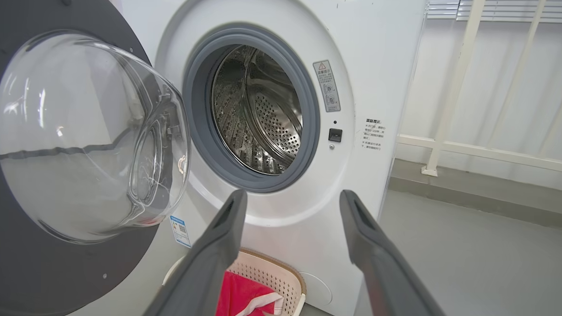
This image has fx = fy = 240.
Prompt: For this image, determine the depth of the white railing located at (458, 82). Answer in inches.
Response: 35.7 in.

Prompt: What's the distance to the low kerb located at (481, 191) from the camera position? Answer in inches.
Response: 40.4 in.

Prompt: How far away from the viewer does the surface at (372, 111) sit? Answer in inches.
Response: 13.4 in.

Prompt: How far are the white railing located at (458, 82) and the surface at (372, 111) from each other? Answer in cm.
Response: 83.9 cm.

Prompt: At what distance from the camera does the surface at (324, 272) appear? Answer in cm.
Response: 49.6 cm.

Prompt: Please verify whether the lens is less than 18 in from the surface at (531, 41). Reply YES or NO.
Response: NO.

